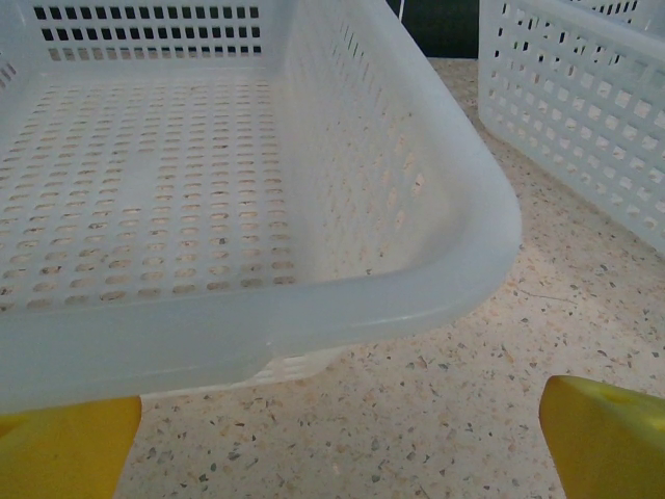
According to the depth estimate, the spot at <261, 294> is 7.1 centimeters from the camera.
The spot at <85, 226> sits 21.2 centimeters from the camera.
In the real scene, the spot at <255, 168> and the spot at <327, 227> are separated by 7.7 centimeters, point to point.
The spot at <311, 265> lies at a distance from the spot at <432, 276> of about 12.9 centimeters.
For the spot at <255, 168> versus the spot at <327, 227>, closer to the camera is the spot at <327, 227>.
